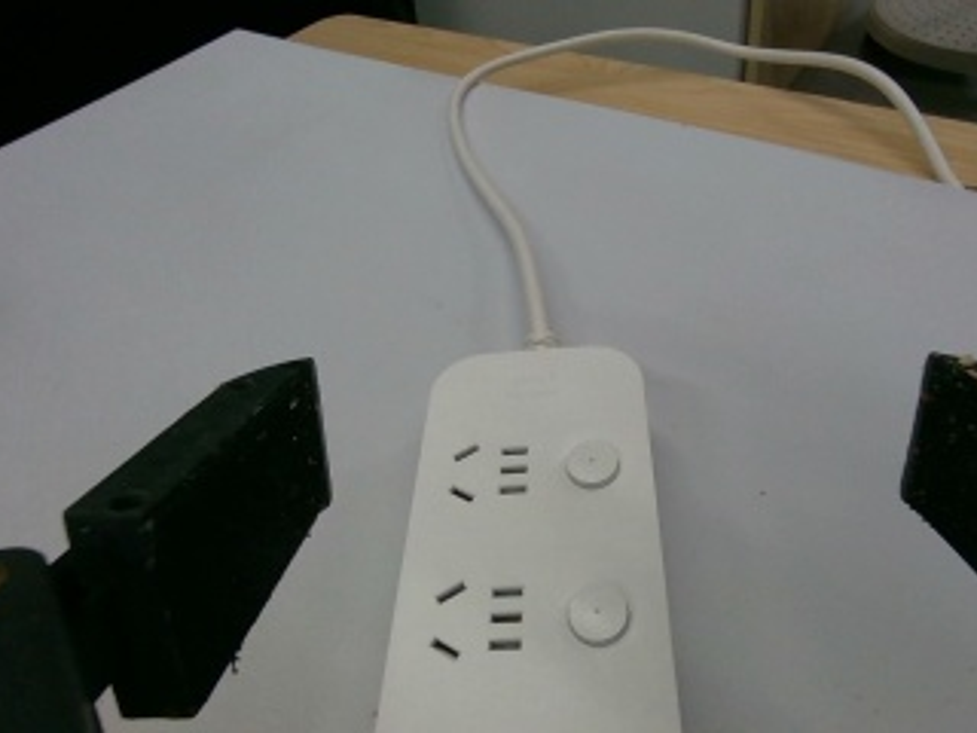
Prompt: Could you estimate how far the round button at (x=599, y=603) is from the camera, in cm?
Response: 15.4 cm

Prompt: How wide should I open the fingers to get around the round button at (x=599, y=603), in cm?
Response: 1.4 cm

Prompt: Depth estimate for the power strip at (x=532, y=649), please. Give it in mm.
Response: 150 mm

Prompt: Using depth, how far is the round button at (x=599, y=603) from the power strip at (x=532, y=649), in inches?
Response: 0.7 in

